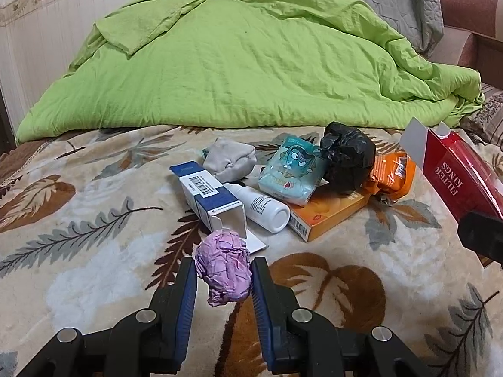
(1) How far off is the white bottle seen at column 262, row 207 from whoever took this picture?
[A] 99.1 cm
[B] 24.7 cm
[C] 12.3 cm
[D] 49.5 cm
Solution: B
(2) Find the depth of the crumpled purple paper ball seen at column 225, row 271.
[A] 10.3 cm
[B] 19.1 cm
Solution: A
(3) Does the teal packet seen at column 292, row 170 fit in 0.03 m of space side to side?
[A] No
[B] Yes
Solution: A
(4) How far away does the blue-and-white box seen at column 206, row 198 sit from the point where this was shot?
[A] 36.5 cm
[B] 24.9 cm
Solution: B
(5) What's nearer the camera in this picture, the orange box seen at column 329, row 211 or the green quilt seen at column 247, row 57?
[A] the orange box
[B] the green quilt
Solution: A
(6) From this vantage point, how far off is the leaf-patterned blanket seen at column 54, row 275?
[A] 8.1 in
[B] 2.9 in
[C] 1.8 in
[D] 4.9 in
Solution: A
